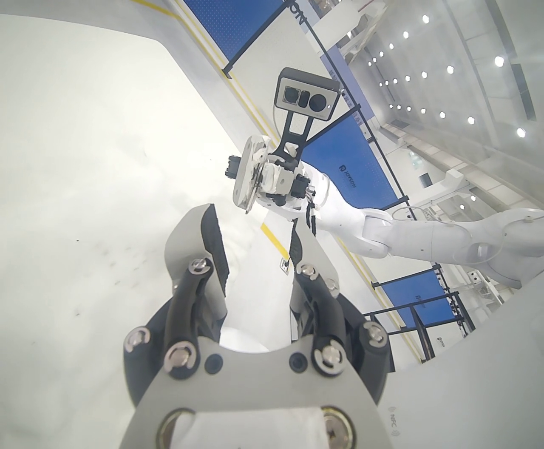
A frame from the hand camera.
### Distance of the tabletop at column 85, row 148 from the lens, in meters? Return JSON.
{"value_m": 0.284}

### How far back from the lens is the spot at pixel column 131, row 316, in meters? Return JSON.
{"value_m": 0.251}

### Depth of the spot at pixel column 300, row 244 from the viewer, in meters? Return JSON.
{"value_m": 0.106}

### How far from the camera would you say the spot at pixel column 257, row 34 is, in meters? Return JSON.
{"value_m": 2.335}

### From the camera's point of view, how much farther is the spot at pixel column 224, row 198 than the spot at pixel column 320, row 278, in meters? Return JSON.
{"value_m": 0.425}

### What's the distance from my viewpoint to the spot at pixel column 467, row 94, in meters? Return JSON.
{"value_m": 3.988}

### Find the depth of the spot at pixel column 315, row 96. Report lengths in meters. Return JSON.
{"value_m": 0.210}

